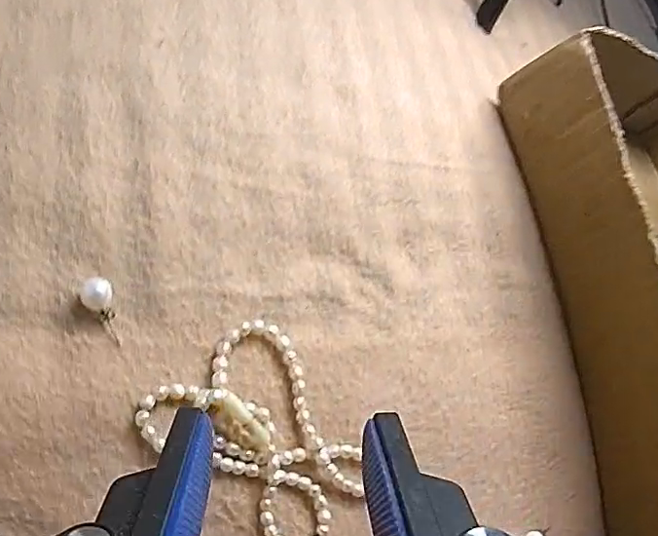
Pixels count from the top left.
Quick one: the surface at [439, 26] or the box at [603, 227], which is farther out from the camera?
The surface at [439, 26].
